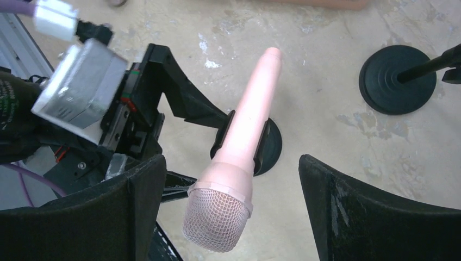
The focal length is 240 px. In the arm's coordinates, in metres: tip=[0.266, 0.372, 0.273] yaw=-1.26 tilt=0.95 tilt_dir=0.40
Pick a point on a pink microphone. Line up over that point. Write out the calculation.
Pink microphone: pixel (219, 206)
Going straight down, the gripper lands at: (237, 156)
Offset right in the picture ≈ -0.008 m
Offset up in the picture ≈ -0.031 m
Picture right, in the arm's axes = (cos(yaw), sin(yaw)) = (cos(-1.26), sin(-1.26)) = (0.306, -0.952)
Picture up, in the arm's axes = (-sin(yaw), cos(yaw)) = (0.952, 0.306)
Move = offset right · picture right + offset up · picture up = -0.008 · (0.306, -0.952) + (-0.031) · (0.952, 0.306) = (-0.032, -0.002) m
New position = tip + move = (0.266, 0.372) + (-0.032, -0.002) = (0.234, 0.370) m
Length of the move = √((-0.032)² + (-0.002)²) = 0.032 m
Lined up before moving (within 0.02 m)? 0.032 ≥ 0.02, so no
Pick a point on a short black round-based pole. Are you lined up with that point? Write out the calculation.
Short black round-based pole: pixel (397, 78)
Going straight down, the gripper lands at: (237, 156)
Offset right in the picture ≈ 0.228 m
Offset up in the picture ≈ 0.113 m
Picture right, in the arm's axes = (cos(yaw), sin(yaw)) = (cos(-1.26), sin(-1.26)) = (0.306, -0.952)
Picture up, in the arm's axes = (-sin(yaw), cos(yaw)) = (0.952, 0.306)
Move = offset right · picture right + offset up · picture up = 0.228 · (0.306, -0.952) + 0.113 · (0.952, 0.306) = (0.177, -0.182) m
New position = tip + move = (0.266, 0.372) + (0.177, -0.182) = (0.443, 0.190) m
Length of the move = √(0.177² + (-0.182)²) = 0.254 m
Lined up (within 0.02 m)? 0.254 ≥ 0.02, so no
